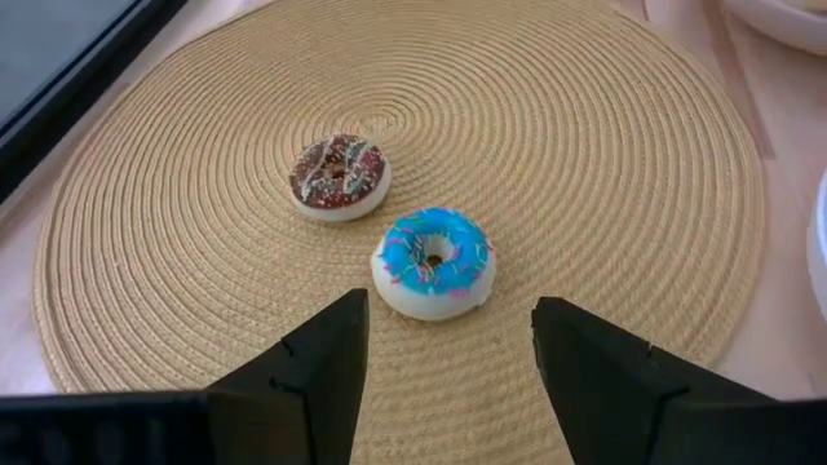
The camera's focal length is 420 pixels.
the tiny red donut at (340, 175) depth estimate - 196 millimetres
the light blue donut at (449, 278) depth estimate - 161 millimetres
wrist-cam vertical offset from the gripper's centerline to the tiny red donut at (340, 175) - 15 millimetres up
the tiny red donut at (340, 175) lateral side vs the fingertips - left
